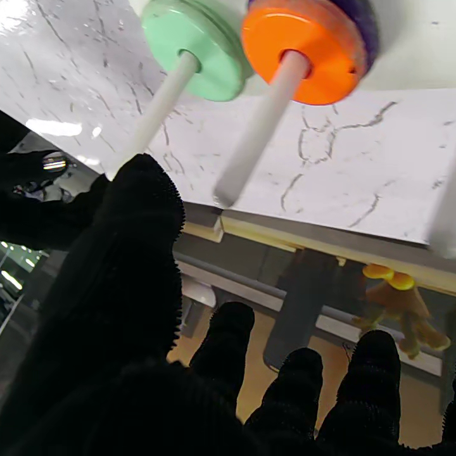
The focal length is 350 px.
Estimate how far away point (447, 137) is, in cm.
21.6
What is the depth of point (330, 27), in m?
0.112
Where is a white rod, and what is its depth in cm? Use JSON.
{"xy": [294, 65], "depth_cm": 12.7}
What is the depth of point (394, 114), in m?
0.219
